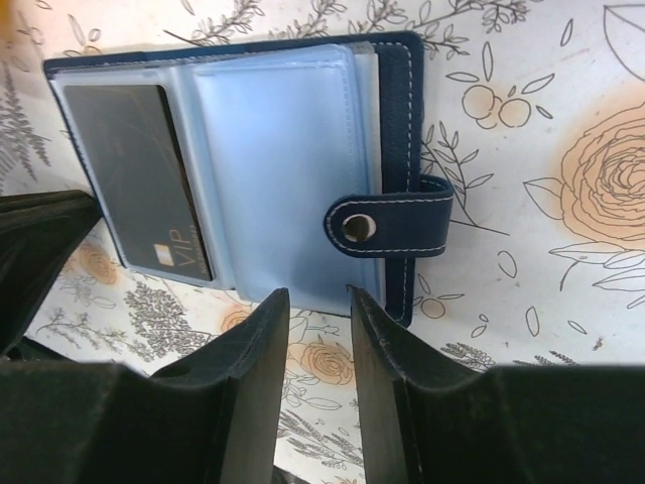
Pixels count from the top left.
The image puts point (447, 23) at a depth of 10.7 cm.
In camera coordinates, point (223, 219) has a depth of 16.1 cm.
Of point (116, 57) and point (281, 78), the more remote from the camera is point (116, 57).
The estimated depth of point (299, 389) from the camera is 21.1 cm.
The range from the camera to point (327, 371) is 19.5 cm.
